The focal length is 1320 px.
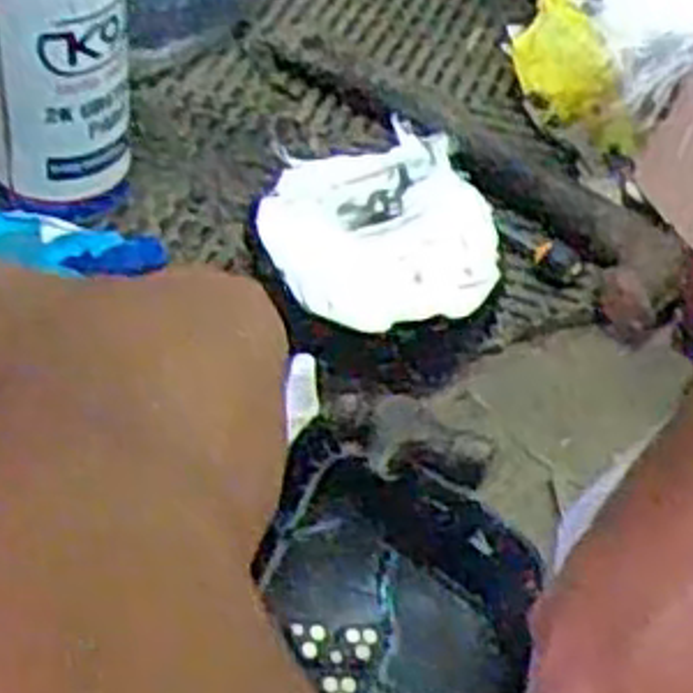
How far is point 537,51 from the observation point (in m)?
0.88

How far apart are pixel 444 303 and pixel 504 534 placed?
13.4 centimetres

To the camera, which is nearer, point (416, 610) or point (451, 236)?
point (416, 610)

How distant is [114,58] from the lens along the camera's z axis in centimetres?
72.2

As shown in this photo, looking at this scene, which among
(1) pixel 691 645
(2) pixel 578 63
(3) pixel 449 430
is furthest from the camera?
(2) pixel 578 63

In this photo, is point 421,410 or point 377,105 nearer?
point 421,410

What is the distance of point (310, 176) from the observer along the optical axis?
70.9 cm

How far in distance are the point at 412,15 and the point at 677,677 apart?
722mm

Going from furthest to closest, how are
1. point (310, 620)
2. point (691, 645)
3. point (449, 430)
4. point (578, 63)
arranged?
point (578, 63)
point (449, 430)
point (310, 620)
point (691, 645)

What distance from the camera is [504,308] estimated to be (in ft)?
2.46

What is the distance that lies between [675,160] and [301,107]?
258 millimetres

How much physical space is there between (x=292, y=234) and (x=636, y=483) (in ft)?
1.25

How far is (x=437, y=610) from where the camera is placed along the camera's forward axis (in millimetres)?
606

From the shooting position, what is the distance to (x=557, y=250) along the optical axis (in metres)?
0.77

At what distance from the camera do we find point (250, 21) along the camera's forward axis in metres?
0.91

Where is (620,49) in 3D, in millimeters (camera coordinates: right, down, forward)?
(148, -161, 711)

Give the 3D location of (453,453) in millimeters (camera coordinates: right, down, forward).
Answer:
(55, 55, 677)

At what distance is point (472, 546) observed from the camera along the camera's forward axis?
0.61m

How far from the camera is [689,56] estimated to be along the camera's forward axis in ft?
2.35

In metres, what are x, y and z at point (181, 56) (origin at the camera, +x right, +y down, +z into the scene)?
(-0.109, -0.192, 0.880)

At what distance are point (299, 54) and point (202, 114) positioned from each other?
3.15 inches

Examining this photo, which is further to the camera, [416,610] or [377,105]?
[377,105]

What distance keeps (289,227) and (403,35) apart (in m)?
0.29
